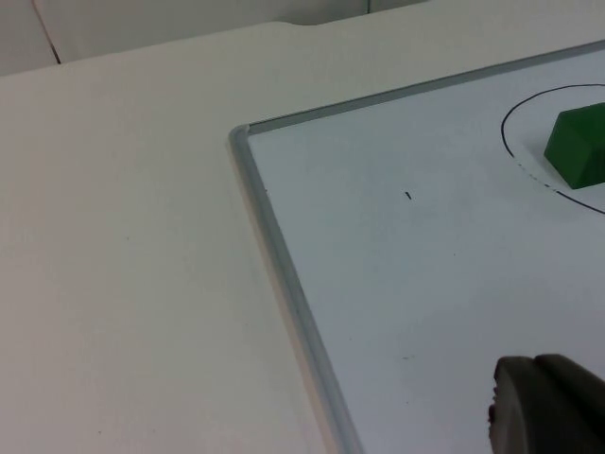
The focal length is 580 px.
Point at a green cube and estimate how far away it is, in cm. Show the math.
Location: (574, 151)
Edges: (574, 110), (574, 188)
Size in pixels = 188 - 110 = 78 px
Actual size: about 6.7 cm
Depth = focal length * actual size / size in pixels = 580 * 6.7 / 78 = 49.8 cm
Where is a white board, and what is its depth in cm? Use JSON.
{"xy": [444, 260], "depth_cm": 47.0}
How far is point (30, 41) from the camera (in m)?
0.69
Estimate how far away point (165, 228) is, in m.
0.51
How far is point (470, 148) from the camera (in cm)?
55.7
